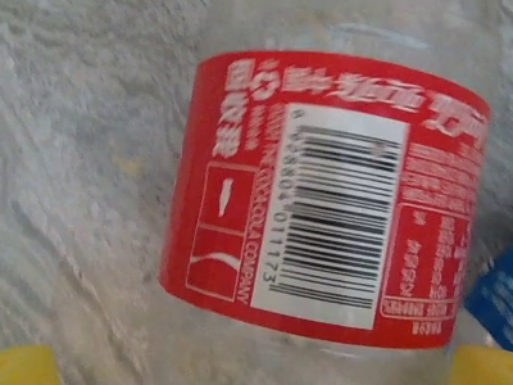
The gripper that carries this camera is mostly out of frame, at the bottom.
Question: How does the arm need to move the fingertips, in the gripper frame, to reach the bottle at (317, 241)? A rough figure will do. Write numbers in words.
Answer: one centimetre to the right, then three centimetres up, then zero centimetres forward

